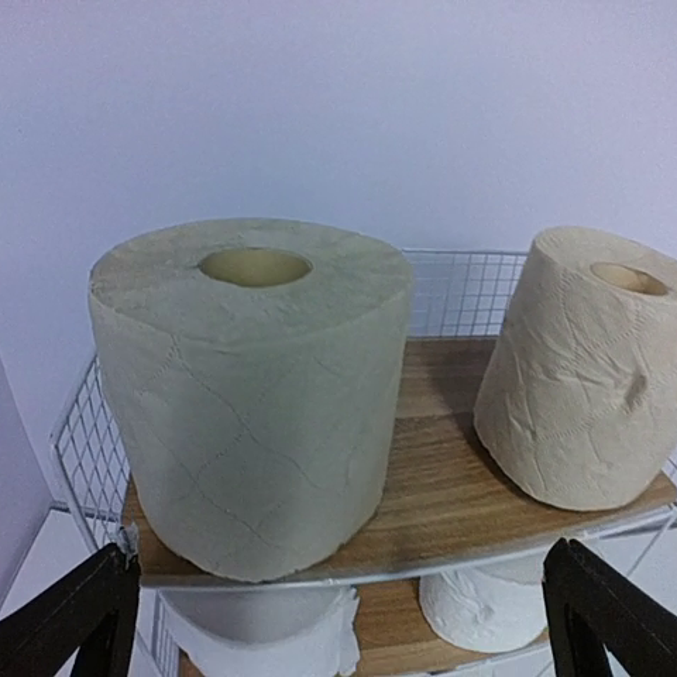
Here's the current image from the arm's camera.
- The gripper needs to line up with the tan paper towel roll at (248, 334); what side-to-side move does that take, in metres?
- left by 0.023 m
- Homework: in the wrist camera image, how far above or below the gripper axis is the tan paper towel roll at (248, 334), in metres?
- up by 0.037 m
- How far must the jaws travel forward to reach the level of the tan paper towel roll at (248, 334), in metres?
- 0.043 m
